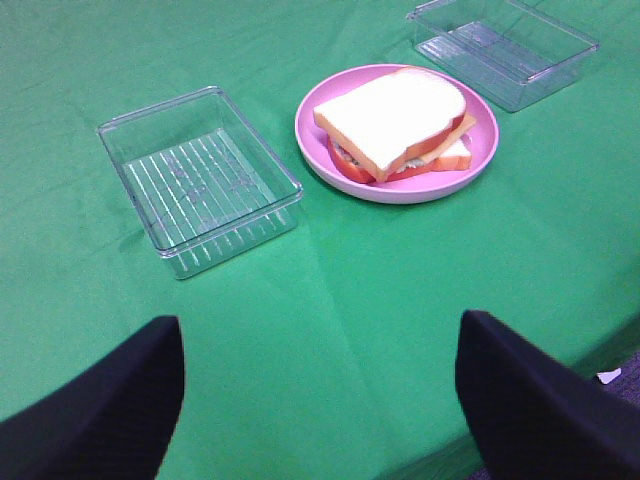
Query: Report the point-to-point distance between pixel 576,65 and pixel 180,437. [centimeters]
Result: 56.6 cm
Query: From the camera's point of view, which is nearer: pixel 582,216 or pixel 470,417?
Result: Pixel 470,417
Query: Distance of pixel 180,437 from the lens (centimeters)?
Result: 34.3 cm
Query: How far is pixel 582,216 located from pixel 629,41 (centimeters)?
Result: 35.5 cm
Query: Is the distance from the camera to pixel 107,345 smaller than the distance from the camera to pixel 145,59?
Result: Yes
